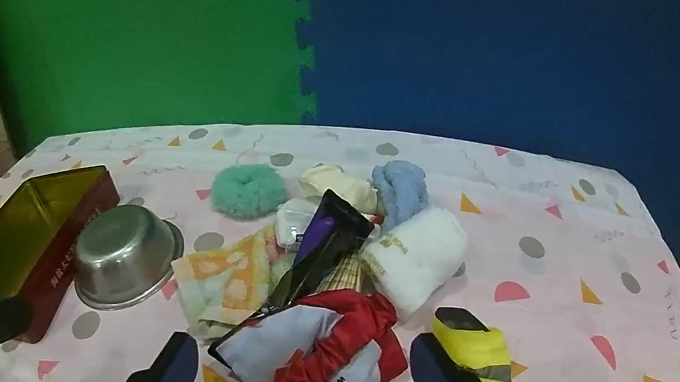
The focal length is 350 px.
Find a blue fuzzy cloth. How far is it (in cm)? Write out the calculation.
Position in the image: (400, 183)
Endpoints: (379, 198), (426, 189)
Span in the image = √((426 - 379)² + (198 - 189)²) = 48 px
Real span ≈ 4.5 cm
Depth = focal length · real span / span in the image = 350 · 4.5 / 48 = 32.8 cm
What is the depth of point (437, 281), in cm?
25.3
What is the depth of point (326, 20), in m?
0.404
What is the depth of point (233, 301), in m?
0.252
